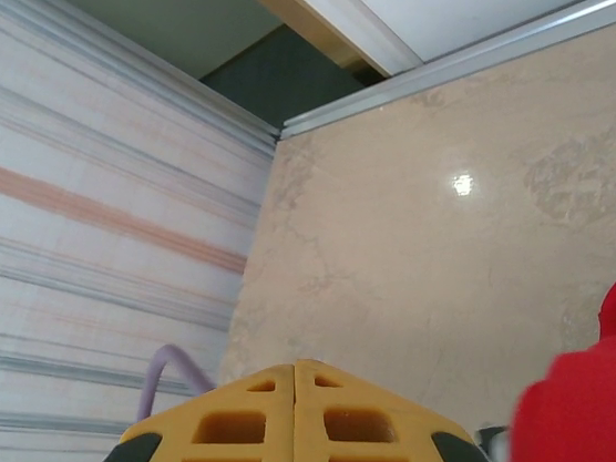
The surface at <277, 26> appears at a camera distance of 113.1 inches.
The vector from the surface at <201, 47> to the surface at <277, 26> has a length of 27.1 inches.
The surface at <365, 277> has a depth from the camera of 20.8 inches.
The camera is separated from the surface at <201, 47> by 126.5 inches.
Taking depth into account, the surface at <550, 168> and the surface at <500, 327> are 6.0 inches apart.
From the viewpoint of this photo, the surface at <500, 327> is 15.3 inches away.
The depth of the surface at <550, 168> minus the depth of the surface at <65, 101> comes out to -8.5 inches.
